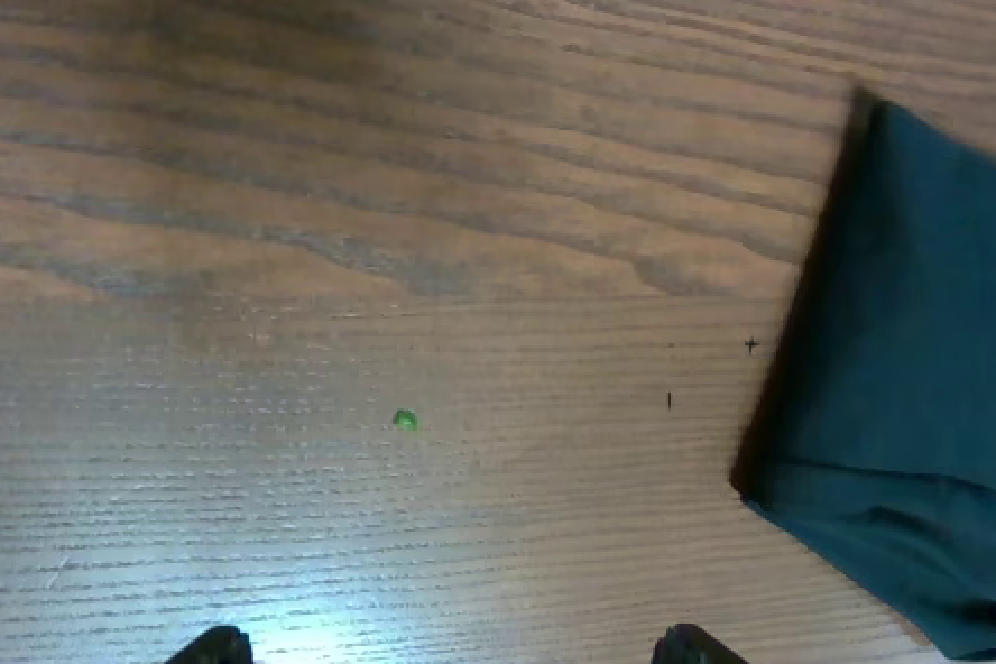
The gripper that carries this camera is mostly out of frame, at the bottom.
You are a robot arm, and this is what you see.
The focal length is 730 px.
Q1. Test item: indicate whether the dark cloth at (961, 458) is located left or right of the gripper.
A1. right

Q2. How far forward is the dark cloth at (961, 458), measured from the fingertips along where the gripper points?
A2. ~17.5 cm

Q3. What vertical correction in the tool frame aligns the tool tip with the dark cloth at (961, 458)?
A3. down: 7.1 cm

